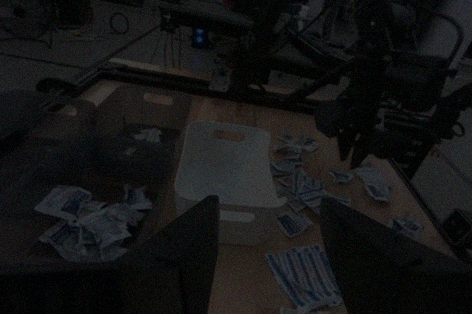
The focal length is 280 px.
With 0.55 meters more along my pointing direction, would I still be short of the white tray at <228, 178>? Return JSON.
{"answer": false}

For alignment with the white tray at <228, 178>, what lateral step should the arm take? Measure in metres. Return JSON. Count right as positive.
{"right_m": -0.040}

